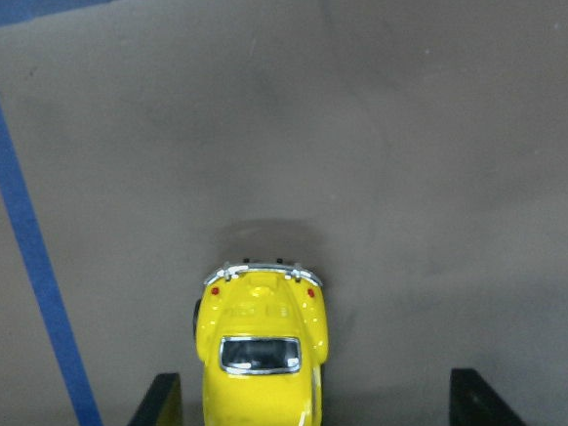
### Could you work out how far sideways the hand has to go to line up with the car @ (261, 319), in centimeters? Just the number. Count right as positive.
-2

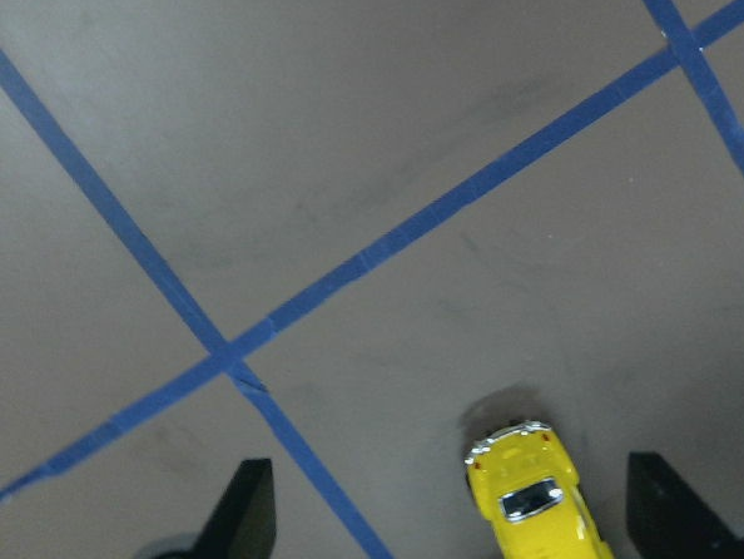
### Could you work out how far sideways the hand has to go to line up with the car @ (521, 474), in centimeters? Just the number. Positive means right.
4

